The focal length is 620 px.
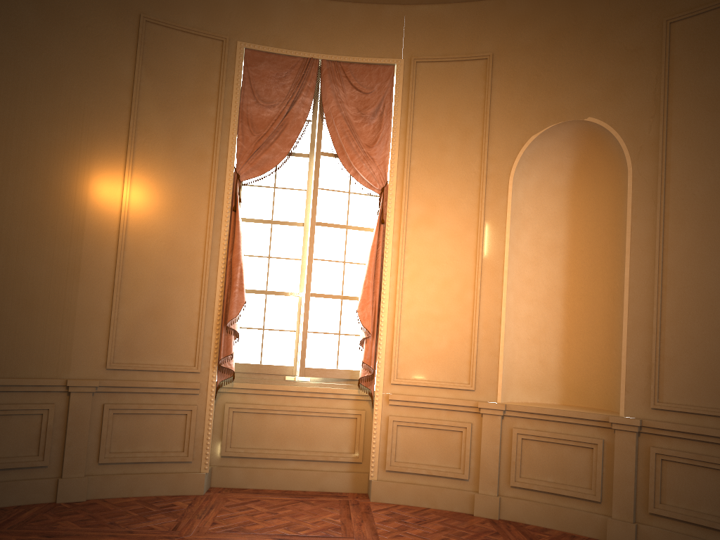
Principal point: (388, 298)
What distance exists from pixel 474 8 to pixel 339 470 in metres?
4.13

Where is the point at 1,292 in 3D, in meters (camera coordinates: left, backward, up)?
(2.70, -4.35, 0.04)

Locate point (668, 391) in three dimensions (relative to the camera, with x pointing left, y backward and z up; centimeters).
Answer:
(-192, -428, -63)

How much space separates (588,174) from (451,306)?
1600 mm

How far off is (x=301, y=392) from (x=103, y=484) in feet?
5.46

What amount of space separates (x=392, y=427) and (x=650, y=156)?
9.44 ft

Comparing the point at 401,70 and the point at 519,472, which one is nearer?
the point at 519,472

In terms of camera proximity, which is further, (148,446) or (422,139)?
(422,139)

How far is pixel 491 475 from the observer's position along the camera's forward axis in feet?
16.0

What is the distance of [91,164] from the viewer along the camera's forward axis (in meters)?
4.74

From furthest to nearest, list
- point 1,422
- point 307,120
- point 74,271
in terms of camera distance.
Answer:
point 307,120
point 74,271
point 1,422

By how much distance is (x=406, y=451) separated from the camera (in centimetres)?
514

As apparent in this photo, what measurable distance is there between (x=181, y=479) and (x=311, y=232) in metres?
2.27

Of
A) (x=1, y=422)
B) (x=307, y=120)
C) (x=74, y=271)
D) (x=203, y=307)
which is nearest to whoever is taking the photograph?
(x=1, y=422)

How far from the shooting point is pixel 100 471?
4.72 m

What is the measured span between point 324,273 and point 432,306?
0.99 metres

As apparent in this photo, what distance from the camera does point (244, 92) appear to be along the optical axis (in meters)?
5.28

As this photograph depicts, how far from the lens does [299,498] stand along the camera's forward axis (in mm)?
5060

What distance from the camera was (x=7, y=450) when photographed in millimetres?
4366

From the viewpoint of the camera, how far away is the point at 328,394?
5.41 m

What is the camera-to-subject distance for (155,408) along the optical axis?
4888 mm

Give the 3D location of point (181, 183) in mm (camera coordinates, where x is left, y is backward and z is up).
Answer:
(1682, -5064, 939)

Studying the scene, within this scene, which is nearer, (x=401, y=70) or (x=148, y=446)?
(x=148, y=446)
